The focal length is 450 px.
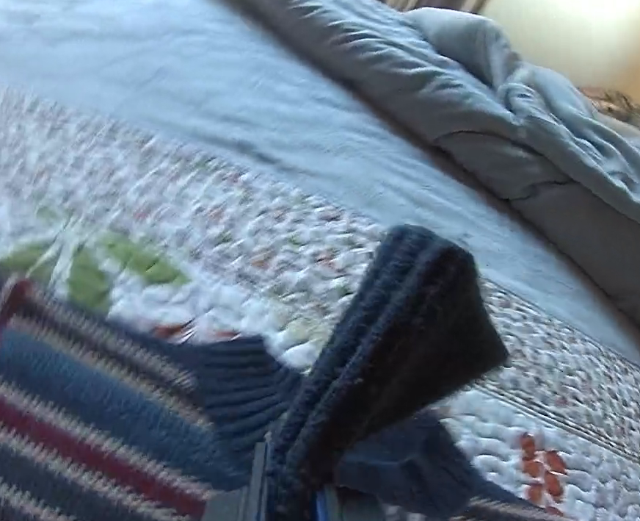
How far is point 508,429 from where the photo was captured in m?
0.299

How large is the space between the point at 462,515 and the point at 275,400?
127mm

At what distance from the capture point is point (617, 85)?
1.462m

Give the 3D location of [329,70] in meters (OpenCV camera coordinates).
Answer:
(0.019, -0.325, 0.718)

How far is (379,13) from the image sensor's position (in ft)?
2.861

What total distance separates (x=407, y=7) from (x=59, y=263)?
1.455 meters

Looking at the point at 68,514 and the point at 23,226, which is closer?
the point at 68,514

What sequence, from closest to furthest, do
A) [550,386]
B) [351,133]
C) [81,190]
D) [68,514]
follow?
[68,514] < [81,190] < [550,386] < [351,133]

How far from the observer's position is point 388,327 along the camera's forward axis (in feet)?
0.286

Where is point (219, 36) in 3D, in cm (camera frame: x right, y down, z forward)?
(-15.2, -37.2, 65.9)

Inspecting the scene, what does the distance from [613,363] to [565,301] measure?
0.094m

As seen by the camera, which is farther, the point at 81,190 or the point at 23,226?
the point at 81,190

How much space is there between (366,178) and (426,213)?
7.5cm

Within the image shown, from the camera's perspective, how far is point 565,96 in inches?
27.49

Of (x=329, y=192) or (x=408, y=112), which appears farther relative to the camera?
(x=408, y=112)

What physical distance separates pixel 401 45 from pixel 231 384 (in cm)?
65.5

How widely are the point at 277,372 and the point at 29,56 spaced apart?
48.6 cm

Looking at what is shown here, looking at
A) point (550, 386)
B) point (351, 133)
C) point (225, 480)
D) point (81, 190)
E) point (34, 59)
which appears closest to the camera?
point (225, 480)

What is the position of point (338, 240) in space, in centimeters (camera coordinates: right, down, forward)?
(1.6, -1.7, 37.7)

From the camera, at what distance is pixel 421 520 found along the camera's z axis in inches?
8.04

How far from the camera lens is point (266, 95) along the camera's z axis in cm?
55.9

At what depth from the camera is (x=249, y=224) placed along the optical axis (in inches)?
13.64

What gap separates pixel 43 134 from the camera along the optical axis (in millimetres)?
331
